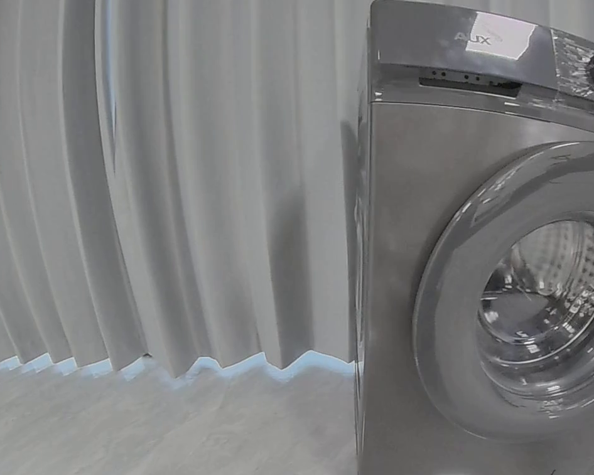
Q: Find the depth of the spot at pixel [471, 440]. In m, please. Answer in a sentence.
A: I'd say 0.434 metres.
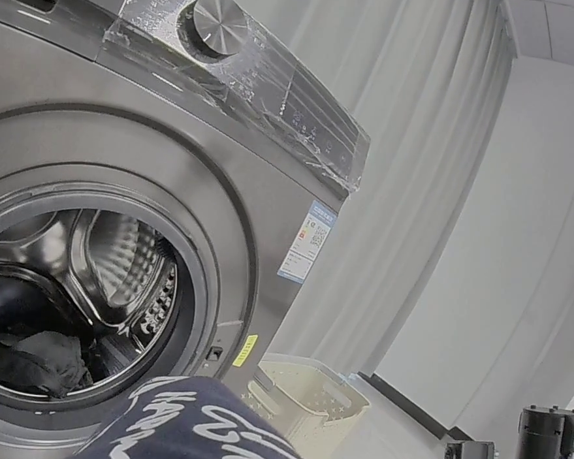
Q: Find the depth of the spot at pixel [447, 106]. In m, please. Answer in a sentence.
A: I'd say 1.841 metres.
